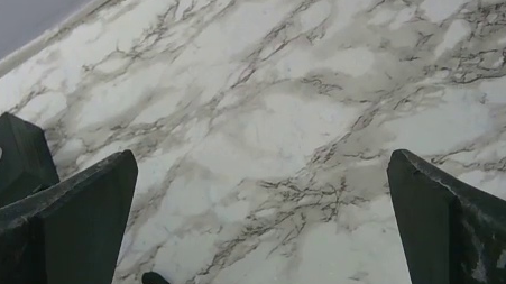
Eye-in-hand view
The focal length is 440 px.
The horizontal offset in the image from the tool tip to the thin pale rod near 156,283 is 9.5 centimeters to the left.
Relative to the camera, the thin pale rod near 156,283 sits at a depth of 36.7 centimeters.
